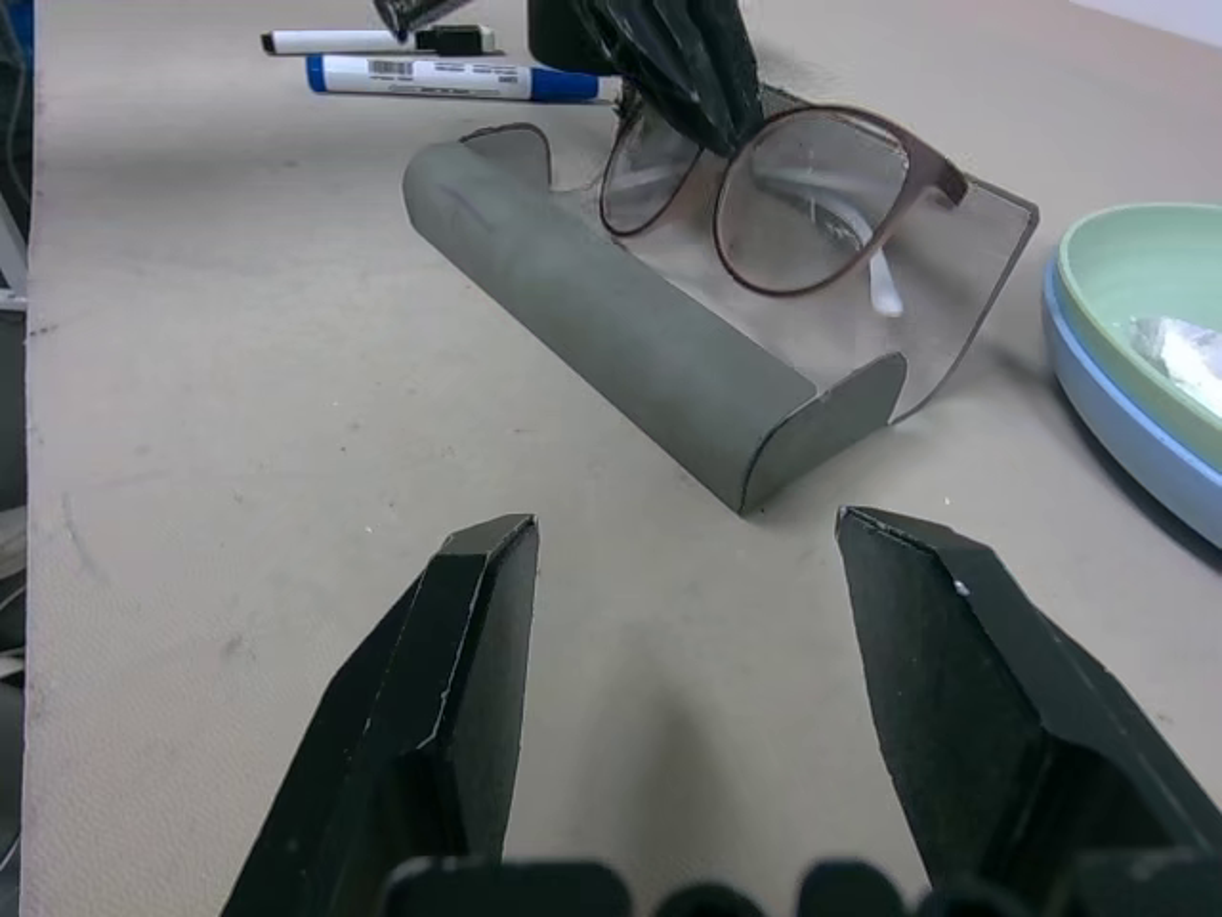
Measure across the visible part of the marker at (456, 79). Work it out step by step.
True size: about 12.3 cm
Endpoints: (307, 73), (597, 86)
Apparent size = sqrt((597 - 307)^2 + (86 - 73)^2) = 290 px
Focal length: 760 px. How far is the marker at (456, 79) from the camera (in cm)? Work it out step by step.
Depth = focal length * true size / apparent size = 760 * 12.3 / 290 = 32.2 cm
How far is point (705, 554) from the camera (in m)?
0.157
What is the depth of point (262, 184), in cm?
25.0
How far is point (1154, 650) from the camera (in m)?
0.149
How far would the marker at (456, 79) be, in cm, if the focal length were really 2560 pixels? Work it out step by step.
Depth = focal length * true size / apparent size = 2560 * 12.3 / 290 = 108.6 cm
